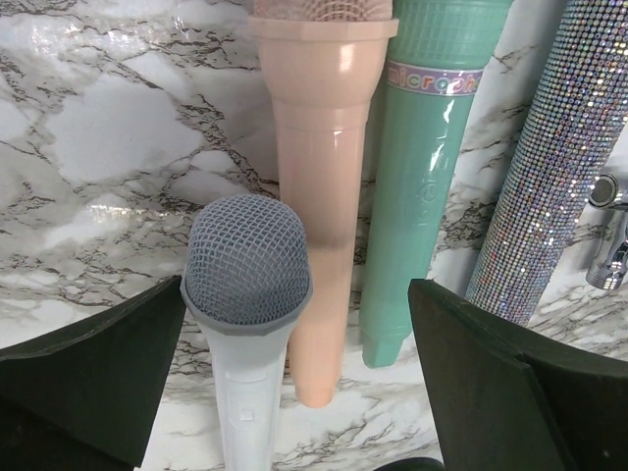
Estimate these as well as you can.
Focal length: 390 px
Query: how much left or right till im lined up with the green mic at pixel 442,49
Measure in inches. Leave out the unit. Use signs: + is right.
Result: 1.9
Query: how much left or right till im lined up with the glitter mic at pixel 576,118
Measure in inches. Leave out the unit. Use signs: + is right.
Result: 4.7
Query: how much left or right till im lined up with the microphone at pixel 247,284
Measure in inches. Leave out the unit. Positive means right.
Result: -0.6
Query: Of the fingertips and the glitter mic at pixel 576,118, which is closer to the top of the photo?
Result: the glitter mic at pixel 576,118
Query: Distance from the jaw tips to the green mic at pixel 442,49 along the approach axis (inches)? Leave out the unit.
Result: 1.9
